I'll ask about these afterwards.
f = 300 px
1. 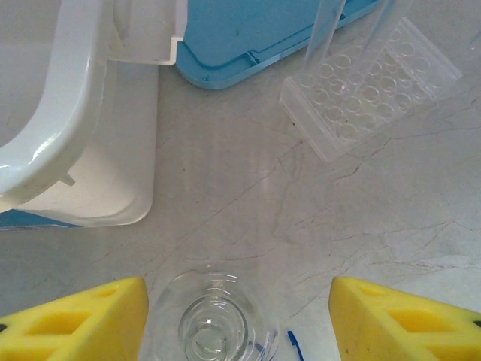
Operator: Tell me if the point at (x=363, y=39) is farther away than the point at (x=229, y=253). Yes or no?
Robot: yes
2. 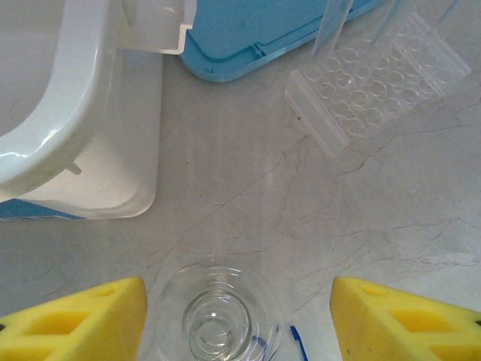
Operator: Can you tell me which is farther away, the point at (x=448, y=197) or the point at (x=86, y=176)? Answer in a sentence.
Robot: The point at (x=448, y=197), it's more distant.
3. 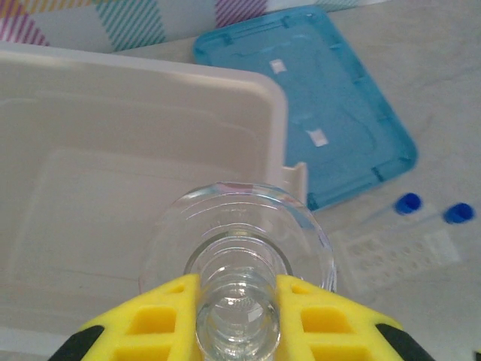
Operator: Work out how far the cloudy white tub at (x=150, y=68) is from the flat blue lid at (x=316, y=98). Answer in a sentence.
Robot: I'd say 11.0 in.
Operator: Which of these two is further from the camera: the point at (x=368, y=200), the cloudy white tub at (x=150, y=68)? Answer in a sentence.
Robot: The point at (x=368, y=200) is the more distant one.
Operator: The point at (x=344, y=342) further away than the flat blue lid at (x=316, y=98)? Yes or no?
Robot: no
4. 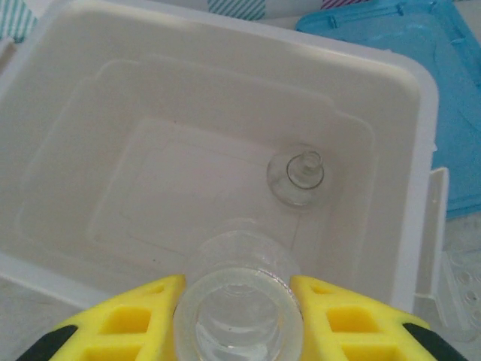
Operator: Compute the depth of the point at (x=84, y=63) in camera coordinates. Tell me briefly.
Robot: 11.4 in or so.
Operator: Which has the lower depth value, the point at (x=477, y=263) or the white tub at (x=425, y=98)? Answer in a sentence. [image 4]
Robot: The white tub at (x=425, y=98) is closer.
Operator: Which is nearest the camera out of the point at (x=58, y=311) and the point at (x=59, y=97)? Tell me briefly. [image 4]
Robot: The point at (x=59, y=97), I think.
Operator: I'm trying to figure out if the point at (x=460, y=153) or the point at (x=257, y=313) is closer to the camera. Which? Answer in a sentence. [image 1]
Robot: The nearer one is the point at (x=257, y=313).
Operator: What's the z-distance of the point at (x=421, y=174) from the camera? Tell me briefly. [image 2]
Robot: 10.0 in from the camera.
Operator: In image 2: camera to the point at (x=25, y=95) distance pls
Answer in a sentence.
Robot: The camera is 10.7 in from the point at (x=25, y=95).
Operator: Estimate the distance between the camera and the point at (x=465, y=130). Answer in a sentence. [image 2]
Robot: I'd estimate 10.5 in.
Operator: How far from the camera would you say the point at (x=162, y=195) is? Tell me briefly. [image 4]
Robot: Close to 14.7 in.
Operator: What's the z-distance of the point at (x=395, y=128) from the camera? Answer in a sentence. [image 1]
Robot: The point at (x=395, y=128) sits about 10.6 in away.
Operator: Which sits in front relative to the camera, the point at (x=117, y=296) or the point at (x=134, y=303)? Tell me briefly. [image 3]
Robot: Closer: the point at (x=134, y=303)
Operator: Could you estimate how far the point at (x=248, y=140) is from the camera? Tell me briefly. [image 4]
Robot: Maybe 15.2 in.
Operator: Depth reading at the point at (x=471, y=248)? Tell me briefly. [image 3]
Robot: Maybe 15.2 in.
